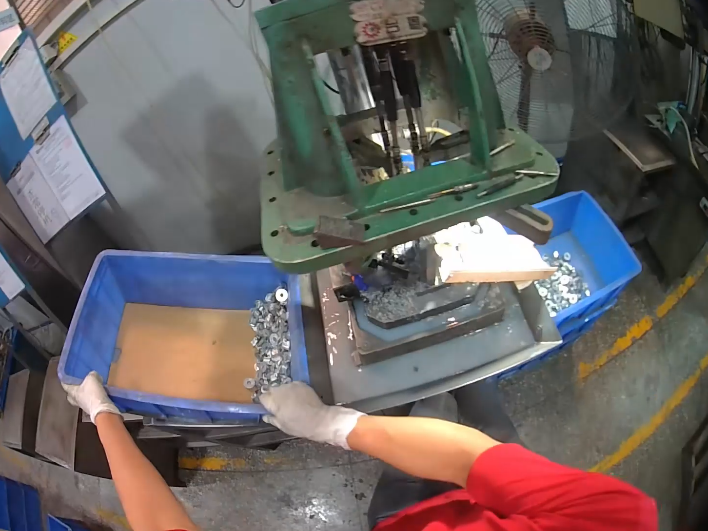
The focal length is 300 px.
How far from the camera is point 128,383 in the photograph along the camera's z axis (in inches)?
23.29

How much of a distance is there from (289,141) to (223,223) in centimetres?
140.5

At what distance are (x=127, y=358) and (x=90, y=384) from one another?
1.042ft

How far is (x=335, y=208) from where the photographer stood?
0.318 metres

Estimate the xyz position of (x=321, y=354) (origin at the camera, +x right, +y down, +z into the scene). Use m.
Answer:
(-0.063, 0.182, 0.590)

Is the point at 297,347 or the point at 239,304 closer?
the point at 297,347

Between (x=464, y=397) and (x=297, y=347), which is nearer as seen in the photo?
(x=297, y=347)

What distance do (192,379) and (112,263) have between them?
393 mm

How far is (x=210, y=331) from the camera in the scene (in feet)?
2.614

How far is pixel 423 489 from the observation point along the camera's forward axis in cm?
45.8

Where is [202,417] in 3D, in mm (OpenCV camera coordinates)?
(-332, 350, 552)

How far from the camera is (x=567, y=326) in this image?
739 millimetres

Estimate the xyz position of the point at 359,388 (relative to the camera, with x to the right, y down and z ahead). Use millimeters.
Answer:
(15, 234, 540)

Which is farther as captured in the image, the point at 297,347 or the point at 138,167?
the point at 138,167

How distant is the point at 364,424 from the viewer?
400mm

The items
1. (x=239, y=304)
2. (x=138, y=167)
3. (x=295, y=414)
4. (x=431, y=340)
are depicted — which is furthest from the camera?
(x=138, y=167)

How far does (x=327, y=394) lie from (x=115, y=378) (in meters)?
0.583

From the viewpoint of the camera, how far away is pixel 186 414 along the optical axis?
53.6 cm

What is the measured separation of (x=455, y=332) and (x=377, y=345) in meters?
0.148

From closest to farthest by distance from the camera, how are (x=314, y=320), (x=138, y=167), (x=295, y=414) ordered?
(x=295, y=414) → (x=314, y=320) → (x=138, y=167)

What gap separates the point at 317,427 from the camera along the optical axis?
0.411 meters

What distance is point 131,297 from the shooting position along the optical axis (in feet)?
2.242

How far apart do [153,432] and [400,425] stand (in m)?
1.026
